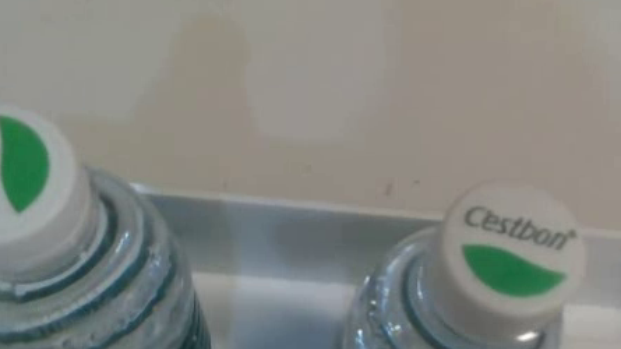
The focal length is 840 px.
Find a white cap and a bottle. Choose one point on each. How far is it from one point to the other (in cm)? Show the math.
White cap: pixel (507, 257), depth ~ 17.3 cm
Bottle: pixel (73, 295), depth ~ 19.4 cm
Offset across the image ~ 9.6 cm
Depth offset = 19.4 - 17.3 = 2.1 cm
Distance = sqrt(offset across the image**2 + depth offset**2) = sqrt(9.6**2 + 2.1**2) = 9.8 cm
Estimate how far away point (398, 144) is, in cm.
39.6
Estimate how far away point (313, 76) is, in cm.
40.3
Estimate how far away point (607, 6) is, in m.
0.44
